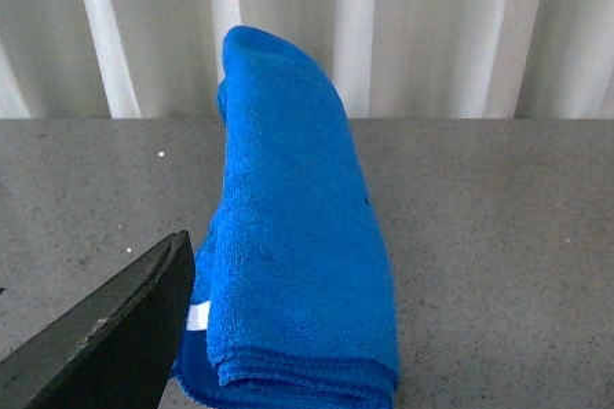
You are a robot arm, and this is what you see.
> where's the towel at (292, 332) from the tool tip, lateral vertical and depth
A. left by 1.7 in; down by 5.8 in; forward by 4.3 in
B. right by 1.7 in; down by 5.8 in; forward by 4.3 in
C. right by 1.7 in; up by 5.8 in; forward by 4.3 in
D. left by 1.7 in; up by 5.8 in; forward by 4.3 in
A
